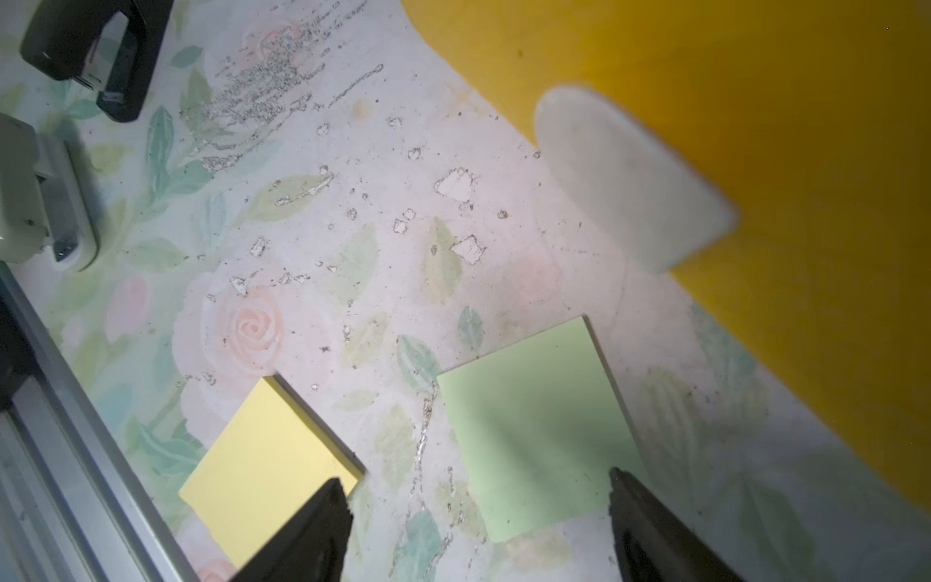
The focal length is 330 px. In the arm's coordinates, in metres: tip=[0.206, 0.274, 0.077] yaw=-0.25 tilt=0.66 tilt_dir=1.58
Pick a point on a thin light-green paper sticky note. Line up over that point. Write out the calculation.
Thin light-green paper sticky note: at (539, 433)
Where the gripper would land: (508, 438)
Offset right in the image ≈ 0.016 m
Offset up in the image ≈ 0.003 m
Image right, in the arm's axes = (cos(yaw), sin(yaw)) = (cos(-0.25), sin(-0.25)) = (0.969, -0.247)
Image up, in the arm's axes = (-sin(yaw), cos(yaw)) = (0.247, 0.969)
Move = offset right × image right + offset up × image up = 0.016 × (0.969, -0.247) + 0.003 × (0.247, 0.969) = (0.016, -0.001) m
New position = tip + move = (0.206, 0.274) + (0.016, -0.001) = (0.222, 0.273) m
Length of the move = √(0.016² + (-0.001)²) = 0.016 m
Already lined up (within 0.02 m)? 0.016 < 0.02, so yes
